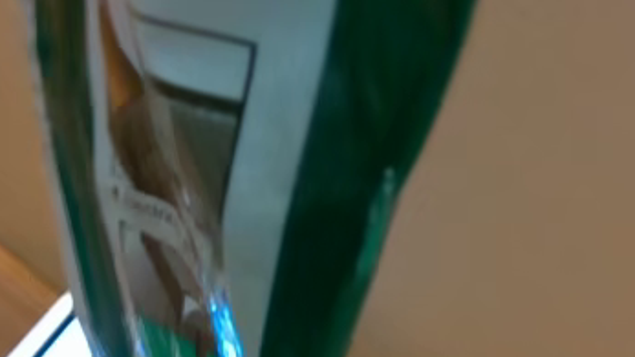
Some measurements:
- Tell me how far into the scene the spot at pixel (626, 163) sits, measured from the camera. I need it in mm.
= 289
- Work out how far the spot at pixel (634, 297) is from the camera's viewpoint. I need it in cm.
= 32
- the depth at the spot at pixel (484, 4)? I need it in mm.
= 275
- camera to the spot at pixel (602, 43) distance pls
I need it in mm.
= 271
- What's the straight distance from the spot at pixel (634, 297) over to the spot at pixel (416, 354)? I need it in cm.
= 12
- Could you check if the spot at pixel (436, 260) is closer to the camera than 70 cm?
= yes
